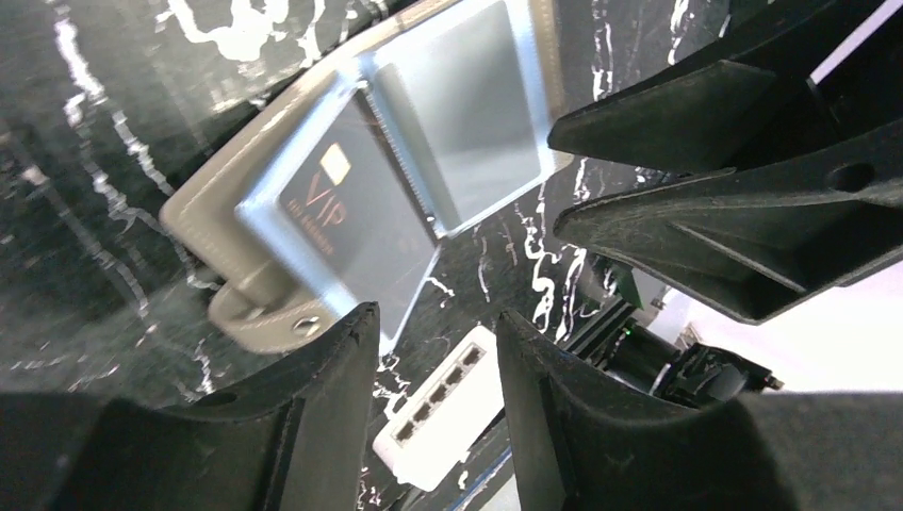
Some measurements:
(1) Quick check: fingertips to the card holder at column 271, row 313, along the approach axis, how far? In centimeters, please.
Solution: 0.7 centimeters
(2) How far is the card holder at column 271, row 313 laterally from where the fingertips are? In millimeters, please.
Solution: 58 millimeters to the left
